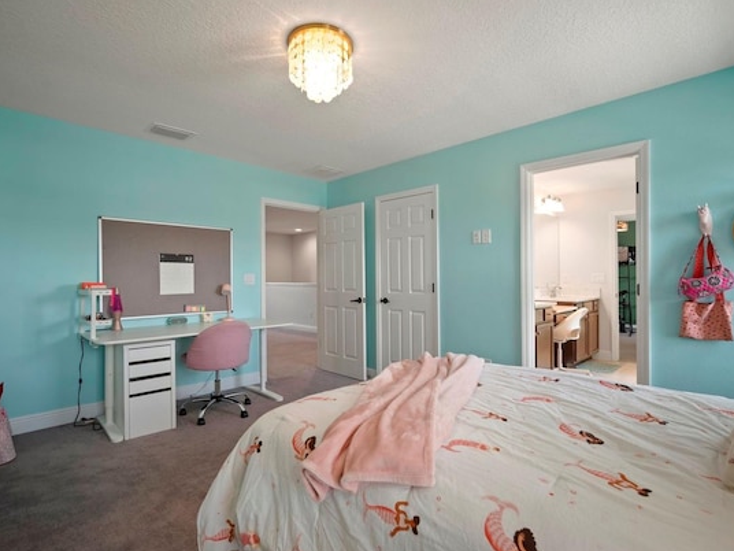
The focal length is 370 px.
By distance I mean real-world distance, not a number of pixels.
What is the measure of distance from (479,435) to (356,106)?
2421 mm

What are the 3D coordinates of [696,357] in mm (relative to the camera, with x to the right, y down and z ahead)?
(2159, 534, 2387)

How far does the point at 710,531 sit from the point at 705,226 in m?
2.27

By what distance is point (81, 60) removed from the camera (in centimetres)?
219

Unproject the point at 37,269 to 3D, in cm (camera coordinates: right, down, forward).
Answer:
(-261, -5, 293)

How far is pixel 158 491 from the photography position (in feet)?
6.86

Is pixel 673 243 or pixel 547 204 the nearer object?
pixel 673 243

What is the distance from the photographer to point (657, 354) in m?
2.52

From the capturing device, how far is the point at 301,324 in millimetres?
8434

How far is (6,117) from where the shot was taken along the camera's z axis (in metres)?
2.81

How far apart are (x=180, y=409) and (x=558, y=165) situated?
12.8ft

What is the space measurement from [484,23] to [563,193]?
4.21 meters

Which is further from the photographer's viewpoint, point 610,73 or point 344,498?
point 610,73

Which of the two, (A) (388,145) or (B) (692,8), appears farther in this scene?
(A) (388,145)

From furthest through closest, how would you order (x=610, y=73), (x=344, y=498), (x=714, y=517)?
(x=610, y=73)
(x=344, y=498)
(x=714, y=517)

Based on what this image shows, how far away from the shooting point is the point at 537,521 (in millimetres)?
816

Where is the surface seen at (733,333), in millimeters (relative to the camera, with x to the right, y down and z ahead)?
(2288, 363, 2274)

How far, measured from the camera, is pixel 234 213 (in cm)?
406

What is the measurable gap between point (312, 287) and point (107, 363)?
17.6ft

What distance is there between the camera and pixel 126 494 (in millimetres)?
2062

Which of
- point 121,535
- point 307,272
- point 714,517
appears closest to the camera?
point 714,517

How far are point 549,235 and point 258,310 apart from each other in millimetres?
4490

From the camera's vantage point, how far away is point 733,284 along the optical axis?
7.41 ft
